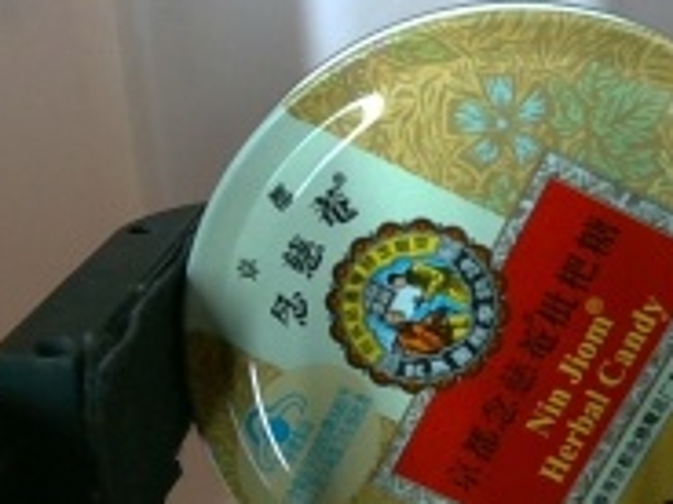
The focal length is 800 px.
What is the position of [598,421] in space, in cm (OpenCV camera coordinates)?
(2.4, 1.6, 7.2)

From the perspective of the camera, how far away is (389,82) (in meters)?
0.067

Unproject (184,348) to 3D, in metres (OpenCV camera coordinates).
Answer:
(-0.015, 0.009, 0.082)

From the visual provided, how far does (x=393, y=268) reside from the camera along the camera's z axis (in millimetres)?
71

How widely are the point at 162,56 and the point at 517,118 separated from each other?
106mm

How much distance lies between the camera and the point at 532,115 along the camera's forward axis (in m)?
0.066

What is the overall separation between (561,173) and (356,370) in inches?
1.02

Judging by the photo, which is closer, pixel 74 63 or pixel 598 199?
pixel 598 199

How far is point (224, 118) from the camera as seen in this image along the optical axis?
159mm

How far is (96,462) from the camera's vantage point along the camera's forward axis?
0.221 ft

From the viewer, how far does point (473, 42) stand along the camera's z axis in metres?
0.066

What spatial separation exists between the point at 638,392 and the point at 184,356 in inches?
1.73

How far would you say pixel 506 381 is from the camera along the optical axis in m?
0.072

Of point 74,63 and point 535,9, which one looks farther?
point 74,63

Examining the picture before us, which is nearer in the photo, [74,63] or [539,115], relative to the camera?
[539,115]

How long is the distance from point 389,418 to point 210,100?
0.327 ft

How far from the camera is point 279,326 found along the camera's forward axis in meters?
0.074

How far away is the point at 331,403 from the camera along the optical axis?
0.248ft

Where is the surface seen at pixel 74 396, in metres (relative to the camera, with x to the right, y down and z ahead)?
(-0.020, 0.011, 0.065)
